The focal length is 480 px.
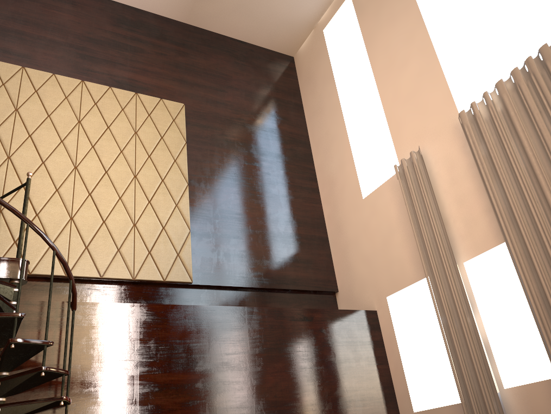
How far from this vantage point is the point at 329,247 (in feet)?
20.0

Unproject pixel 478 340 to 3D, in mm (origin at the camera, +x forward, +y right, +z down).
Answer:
(3962, 1670, 1101)

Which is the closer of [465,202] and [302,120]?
[465,202]

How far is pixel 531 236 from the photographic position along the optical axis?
3689mm

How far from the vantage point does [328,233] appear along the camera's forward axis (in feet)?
20.3

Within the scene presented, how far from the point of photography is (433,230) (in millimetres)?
4493

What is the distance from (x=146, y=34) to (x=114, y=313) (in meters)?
3.99

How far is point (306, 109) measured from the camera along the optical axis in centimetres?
705

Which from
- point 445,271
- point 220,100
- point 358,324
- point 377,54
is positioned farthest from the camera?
point 220,100

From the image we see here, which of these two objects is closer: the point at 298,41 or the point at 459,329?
the point at 459,329

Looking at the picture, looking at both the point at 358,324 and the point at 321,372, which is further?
the point at 358,324

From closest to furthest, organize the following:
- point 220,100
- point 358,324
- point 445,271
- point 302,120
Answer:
point 445,271 < point 358,324 < point 220,100 < point 302,120

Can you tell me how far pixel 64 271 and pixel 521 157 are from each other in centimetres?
406

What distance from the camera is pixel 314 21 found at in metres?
7.04

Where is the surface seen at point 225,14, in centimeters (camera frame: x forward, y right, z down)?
(675, -71, -269)

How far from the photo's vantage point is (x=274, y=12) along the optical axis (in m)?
6.81

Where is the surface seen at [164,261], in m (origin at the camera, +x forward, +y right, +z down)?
(4.90, -1.13, 0.56)

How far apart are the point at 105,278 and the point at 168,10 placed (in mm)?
3915

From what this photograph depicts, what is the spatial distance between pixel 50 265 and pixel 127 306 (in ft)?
3.15

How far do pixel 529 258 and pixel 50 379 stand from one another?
3604mm

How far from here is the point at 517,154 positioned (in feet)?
12.7

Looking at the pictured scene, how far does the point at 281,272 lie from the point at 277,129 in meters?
2.14

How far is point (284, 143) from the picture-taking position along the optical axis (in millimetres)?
6590
